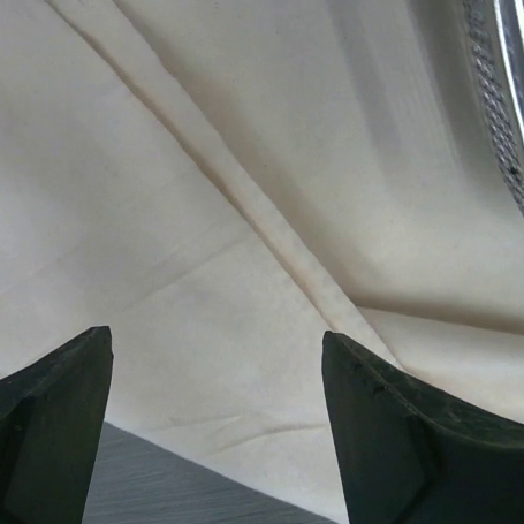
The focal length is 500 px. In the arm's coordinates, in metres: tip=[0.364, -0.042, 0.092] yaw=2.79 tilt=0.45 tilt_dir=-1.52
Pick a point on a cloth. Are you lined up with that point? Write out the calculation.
Cloth: at (174, 172)
Spot straight below the gripper: (249, 244)
Offset right in the image ≈ -0.031 m
Offset up in the image ≈ 0.031 m
Image right, in the arm's axes = (cos(yaw), sin(yaw)) = (cos(2.79), sin(2.79)) = (-0.939, 0.344)
Image up, in the arm's axes = (-sin(yaw), cos(yaw)) = (-0.344, -0.939)
Move = offset right · image right + offset up · image up = -0.031 · (-0.939, 0.344) + 0.031 · (-0.344, -0.939) = (0.018, -0.040) m
Target = tip + move = (0.364, -0.042) + (0.018, -0.040) = (0.382, -0.082) m
Distance to move = √(0.018² + (-0.040)²) = 0.044 m
Lined up (within 0.02 m)? 0.044 ≥ 0.02, so no
